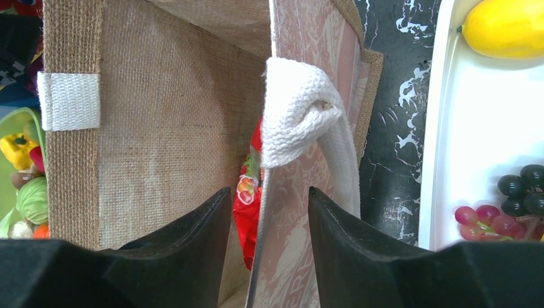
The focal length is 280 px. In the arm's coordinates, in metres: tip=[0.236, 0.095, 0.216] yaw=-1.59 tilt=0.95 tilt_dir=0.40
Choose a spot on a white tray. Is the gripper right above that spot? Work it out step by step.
White tray: at (484, 126)
Going straight down, the gripper lands at: (356, 167)
Gap right in the image ≈ 0.121 m
Gap up in the image ≈ 0.041 m
Image right, in the arm's axes = (cos(yaw), sin(yaw)) = (cos(-1.59), sin(-1.59)) = (-0.019, -1.000)
Image up, in the arm's axes = (-sin(yaw), cos(yaw)) = (1.000, -0.019)
Move = gap right · image right + gap up · image up = 0.121 · (-0.019, -1.000) + 0.041 · (1.000, -0.019) = (0.039, -0.122) m
New position = tip + move = (0.236, 0.095) + (0.039, -0.122) = (0.275, -0.027) m
Length of the move = √(0.039² + (-0.122)²) = 0.128 m
Lined up (within 0.02 m)? 0.128 ≥ 0.02, so no
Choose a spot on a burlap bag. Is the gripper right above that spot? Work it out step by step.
Burlap bag: at (152, 94)
Going straight down, the gripper lands at: (356, 167)
Gap right in the image ≈ -0.091 m
Gap up in the image ≈ 0.060 m
Image right, in the arm's axes = (cos(yaw), sin(yaw)) = (cos(-1.59), sin(-1.59)) = (-0.019, -1.000)
Image up, in the arm's axes = (-sin(yaw), cos(yaw)) = (1.000, -0.019)
Move = gap right · image right + gap up · image up = -0.091 · (-0.019, -1.000) + 0.060 · (1.000, -0.019) = (0.062, 0.090) m
New position = tip + move = (0.236, 0.095) + (0.062, 0.090) = (0.298, 0.185) m
Length of the move = √(0.062² + 0.090²) = 0.109 m
Lined up (within 0.02 m)? 0.109 ≥ 0.02, so no
